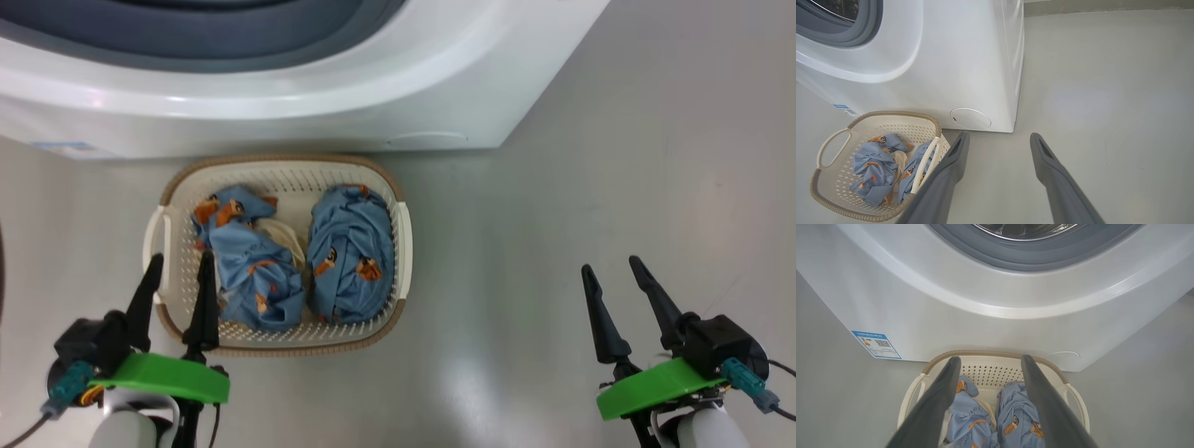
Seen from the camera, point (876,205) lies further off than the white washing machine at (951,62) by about 8 cm.
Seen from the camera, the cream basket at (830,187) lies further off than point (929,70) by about 5 cm.
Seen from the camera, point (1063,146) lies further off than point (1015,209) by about 6 cm.
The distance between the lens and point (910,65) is 27 cm.
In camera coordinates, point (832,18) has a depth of 30 cm.
